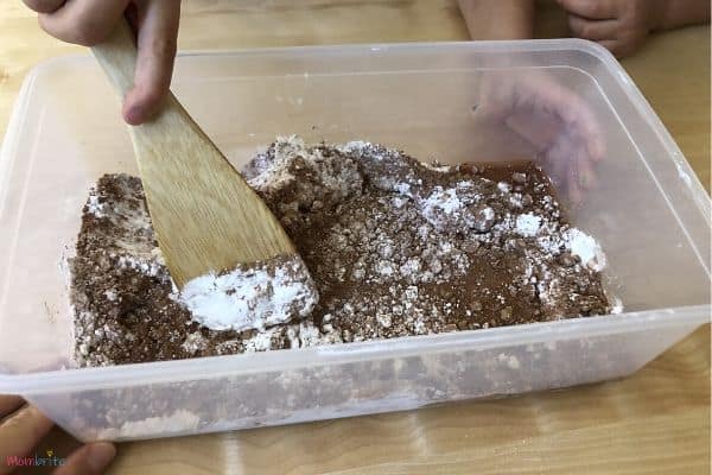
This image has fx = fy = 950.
- I want to know how far the wooden spatula seen at [192, 184] is from the camera.
(A) 792 mm
(B) 423 mm
- (B)
- depth from camera for the chocolate oobleck mixture seen at [350, 260]
(A) 730 mm
(B) 1129 mm
(C) 472 mm
(D) 1746 mm
- (C)
- Estimate the true distance between the wooden spatula seen at [192, 184] and the chocolate oobleck mixture seen at [350, 260].
(A) 55 mm
(B) 20 mm
(C) 33 mm
(D) 92 mm
- (D)
- Estimate the distance from the camera to the spot at [447, 176].
(A) 960 mm
(B) 511 mm
- (B)
- What depth would a depth sensor at the camera report for the spot at [502, 121]?
(A) 533 mm
(B) 1126 mm
(C) 2375 mm
- (A)
